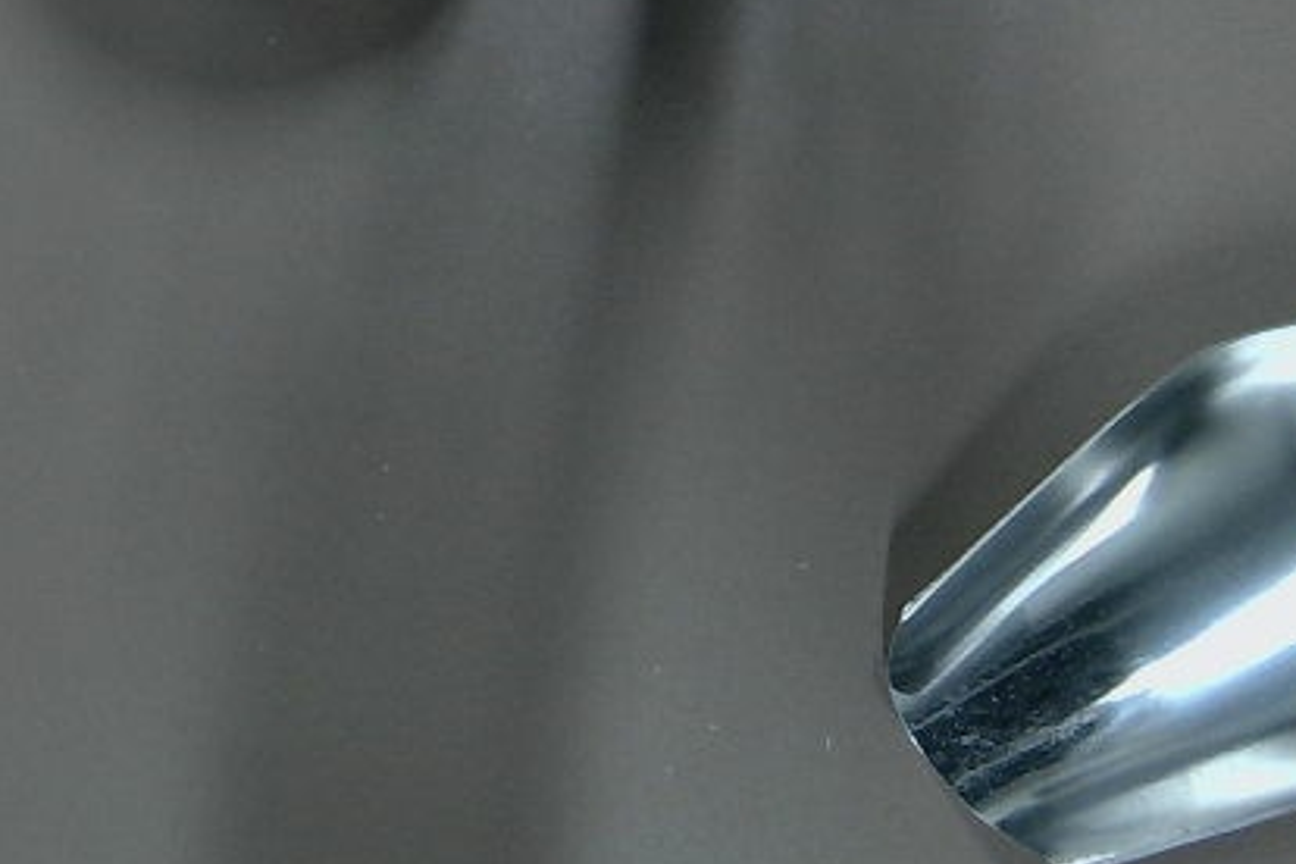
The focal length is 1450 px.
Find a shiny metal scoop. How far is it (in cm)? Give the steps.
Position in the image: (1222, 627)
Endpoints: (1145, 394), (1284, 813)
Size in pixels = sqrt((1284 - 1145)^2 + (813 - 394)^2) = 441 px
True size ≈ 9.6 cm
Depth = focal length * true size / size in pixels = 1450 * 9.6 / 441 = 31.6 cm
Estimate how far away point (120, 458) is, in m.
0.370
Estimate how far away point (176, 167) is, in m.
0.377
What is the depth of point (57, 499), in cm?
37.1
